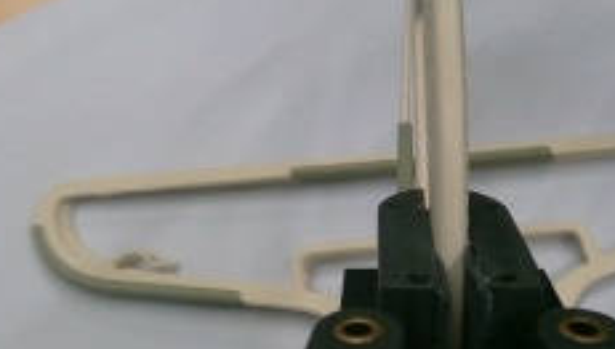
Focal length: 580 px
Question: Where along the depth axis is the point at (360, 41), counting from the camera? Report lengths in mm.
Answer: Maybe 419 millimeters.

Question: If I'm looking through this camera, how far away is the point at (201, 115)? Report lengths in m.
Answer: Estimated at 0.375 meters.

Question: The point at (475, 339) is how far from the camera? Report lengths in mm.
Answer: It's roughly 79 millimeters from the lens.

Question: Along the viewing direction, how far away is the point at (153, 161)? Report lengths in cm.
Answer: 35.0 centimeters from the camera.

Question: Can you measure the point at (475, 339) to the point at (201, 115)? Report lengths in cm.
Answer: It comes to 31.4 centimeters.

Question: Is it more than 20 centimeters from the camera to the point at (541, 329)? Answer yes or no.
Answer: No.

